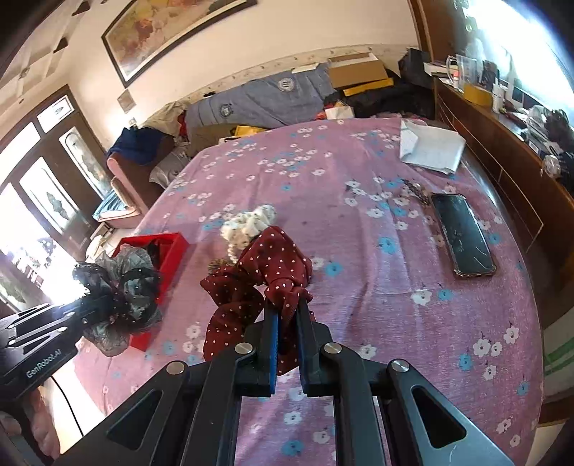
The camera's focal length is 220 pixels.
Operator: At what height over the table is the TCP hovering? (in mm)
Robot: The drop is 135 millimeters.
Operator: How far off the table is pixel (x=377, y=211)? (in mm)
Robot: It's 0 millimeters up.
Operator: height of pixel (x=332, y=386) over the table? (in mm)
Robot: It's 171 millimeters up.
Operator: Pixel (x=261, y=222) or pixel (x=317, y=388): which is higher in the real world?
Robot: Pixel (x=317, y=388) is higher.
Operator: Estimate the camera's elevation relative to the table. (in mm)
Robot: The camera is at 253 millimeters.
